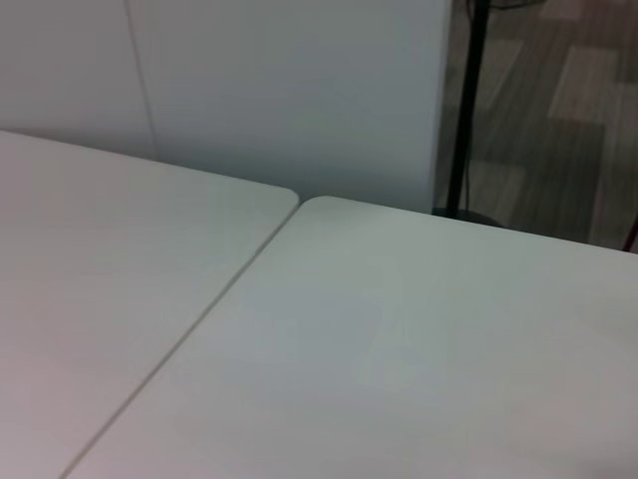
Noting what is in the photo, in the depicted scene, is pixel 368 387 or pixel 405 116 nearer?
pixel 368 387

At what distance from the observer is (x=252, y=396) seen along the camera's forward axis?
0.486m

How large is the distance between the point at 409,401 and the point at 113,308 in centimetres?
29.3

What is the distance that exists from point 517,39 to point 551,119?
0.812m

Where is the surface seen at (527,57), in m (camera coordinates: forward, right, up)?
(2.633, 0.925, 0.795)

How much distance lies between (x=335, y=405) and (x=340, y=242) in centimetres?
21.2

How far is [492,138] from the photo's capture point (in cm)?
209.8

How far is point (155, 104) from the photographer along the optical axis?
782mm

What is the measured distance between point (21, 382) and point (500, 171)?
1.673m

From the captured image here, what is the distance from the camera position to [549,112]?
2.219 metres

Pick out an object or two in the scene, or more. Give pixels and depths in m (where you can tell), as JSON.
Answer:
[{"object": "white wall panel", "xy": [280, 90], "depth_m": 0.699}, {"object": "black stand", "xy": [464, 111]}]

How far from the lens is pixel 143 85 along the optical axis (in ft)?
2.531

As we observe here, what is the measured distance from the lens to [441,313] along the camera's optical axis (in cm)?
54.7

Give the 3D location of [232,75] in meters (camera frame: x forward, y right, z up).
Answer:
(0.712, -0.093, 0.195)

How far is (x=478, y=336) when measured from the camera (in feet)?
1.715

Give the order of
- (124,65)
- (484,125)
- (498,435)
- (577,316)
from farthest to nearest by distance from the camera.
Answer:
(484,125), (124,65), (577,316), (498,435)

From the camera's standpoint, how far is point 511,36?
2.842 m

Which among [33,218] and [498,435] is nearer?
[498,435]
